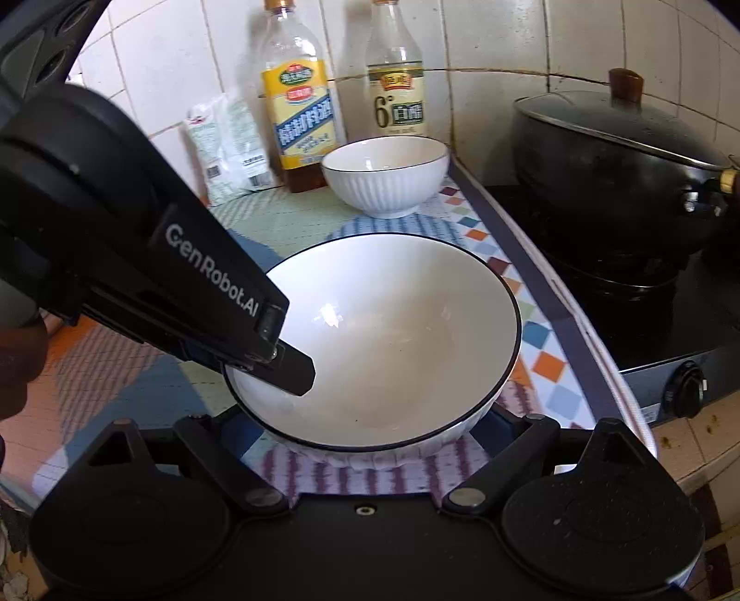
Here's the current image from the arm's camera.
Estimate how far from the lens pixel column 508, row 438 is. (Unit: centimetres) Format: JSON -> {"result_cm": 9.3}
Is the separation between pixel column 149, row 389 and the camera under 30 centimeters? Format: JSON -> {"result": true}
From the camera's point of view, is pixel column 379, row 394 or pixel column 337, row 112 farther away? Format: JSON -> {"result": "pixel column 337, row 112"}
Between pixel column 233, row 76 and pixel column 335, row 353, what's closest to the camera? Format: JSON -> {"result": "pixel column 335, row 353"}
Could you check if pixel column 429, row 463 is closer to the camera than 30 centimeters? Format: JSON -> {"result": true}
